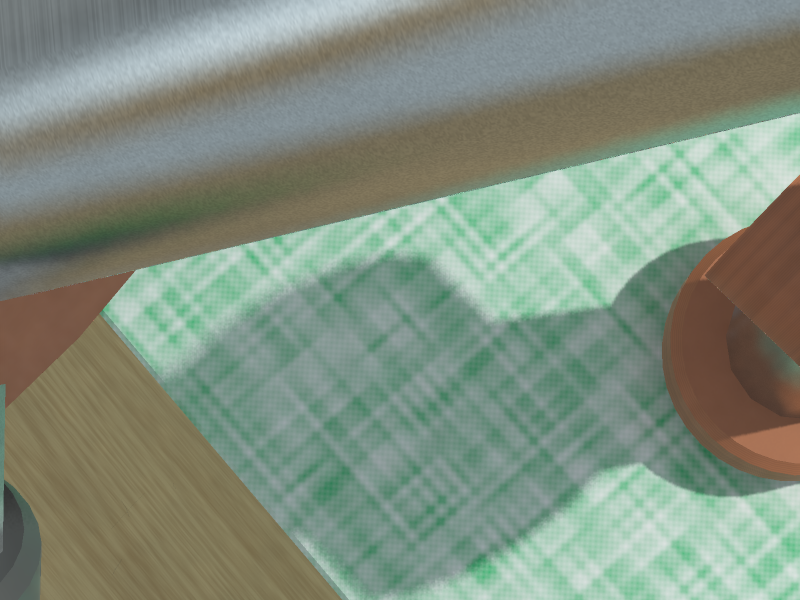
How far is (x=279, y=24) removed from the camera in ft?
0.79

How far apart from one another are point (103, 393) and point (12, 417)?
7.5cm

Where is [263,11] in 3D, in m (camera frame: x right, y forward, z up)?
(-0.016, 0.242, 0.033)

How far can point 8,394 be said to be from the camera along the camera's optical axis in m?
0.34

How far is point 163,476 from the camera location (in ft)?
5.45

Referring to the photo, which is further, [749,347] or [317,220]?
[749,347]

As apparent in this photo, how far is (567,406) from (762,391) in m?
0.09

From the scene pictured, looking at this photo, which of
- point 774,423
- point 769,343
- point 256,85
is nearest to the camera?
point 256,85

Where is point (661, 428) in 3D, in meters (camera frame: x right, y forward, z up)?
(0.102, 0.812, -0.050)

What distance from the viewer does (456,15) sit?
231 mm

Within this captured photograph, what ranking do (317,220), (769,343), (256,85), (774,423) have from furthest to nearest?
(774,423)
(769,343)
(317,220)
(256,85)

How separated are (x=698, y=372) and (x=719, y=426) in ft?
0.07

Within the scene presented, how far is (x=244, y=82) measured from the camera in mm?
247

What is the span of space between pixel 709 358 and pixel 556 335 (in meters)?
0.07

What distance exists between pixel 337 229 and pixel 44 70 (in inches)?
22.33

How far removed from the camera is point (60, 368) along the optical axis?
167.4cm

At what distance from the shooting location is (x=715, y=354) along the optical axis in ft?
2.56

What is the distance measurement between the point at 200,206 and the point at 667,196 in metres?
0.58

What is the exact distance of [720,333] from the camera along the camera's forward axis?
783 mm

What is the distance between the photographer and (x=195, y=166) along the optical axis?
258 mm

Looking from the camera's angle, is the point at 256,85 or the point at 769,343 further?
the point at 769,343

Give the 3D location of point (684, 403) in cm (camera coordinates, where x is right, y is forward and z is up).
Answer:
(10.7, 78.5, -3.9)
